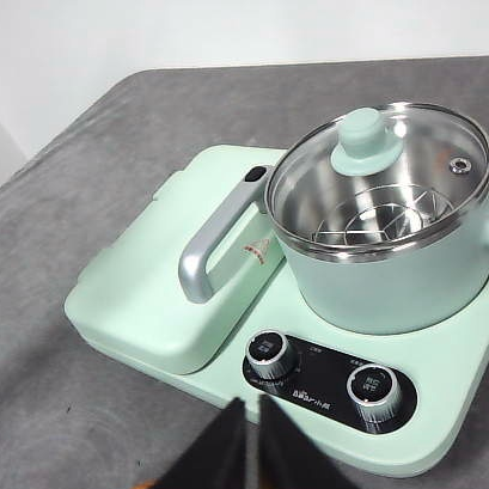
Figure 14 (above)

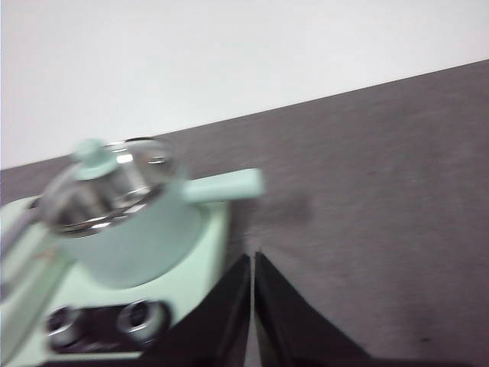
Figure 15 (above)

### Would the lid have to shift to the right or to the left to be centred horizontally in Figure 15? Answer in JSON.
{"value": "right"}

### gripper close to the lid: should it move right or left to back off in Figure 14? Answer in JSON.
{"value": "left"}

